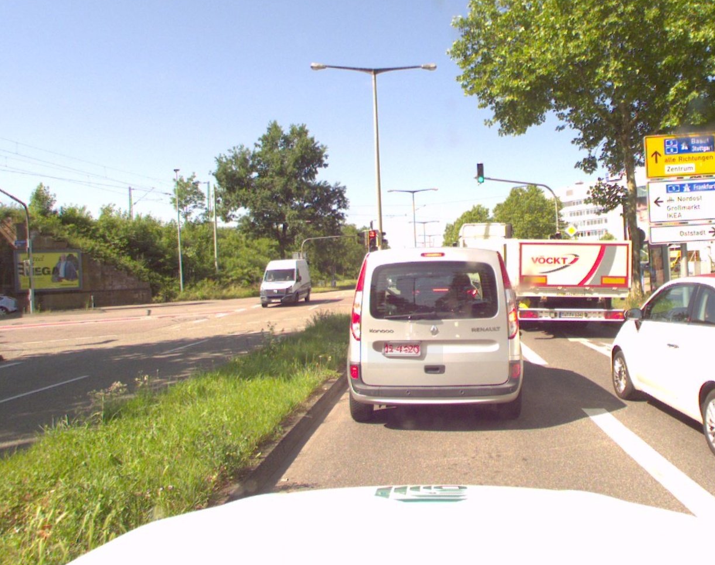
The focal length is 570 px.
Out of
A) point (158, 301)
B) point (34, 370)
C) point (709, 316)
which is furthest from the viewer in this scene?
point (158, 301)

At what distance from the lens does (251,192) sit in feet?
234

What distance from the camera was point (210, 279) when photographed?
49.7 meters

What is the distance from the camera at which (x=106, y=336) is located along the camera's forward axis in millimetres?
20162

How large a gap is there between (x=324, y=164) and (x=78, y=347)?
6268 centimetres

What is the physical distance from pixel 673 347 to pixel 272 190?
216ft

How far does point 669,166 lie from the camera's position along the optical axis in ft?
47.6

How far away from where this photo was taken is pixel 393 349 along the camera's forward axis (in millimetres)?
5520

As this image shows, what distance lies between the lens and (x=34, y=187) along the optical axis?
4477cm

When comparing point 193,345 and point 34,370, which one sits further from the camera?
point 193,345

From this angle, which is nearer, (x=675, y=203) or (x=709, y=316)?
(x=709, y=316)

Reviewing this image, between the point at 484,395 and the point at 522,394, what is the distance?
1.20 feet

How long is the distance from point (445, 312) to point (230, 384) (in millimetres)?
2815

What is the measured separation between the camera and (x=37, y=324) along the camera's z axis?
93.2 ft

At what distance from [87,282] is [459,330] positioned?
42.3 metres

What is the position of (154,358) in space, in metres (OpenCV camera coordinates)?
(-4.20, 1.57, 12.49)

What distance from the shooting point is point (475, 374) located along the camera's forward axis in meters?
5.33

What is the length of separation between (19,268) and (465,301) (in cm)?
4184

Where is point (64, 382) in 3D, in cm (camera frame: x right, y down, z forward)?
(-480, 163, 1005)

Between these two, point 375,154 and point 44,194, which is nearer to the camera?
point 375,154

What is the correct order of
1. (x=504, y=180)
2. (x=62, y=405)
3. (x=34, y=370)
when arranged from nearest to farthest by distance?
(x=62, y=405) < (x=34, y=370) < (x=504, y=180)

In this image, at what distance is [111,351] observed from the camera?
584 inches

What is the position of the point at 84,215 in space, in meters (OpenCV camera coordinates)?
(-21.81, -5.41, 48.42)
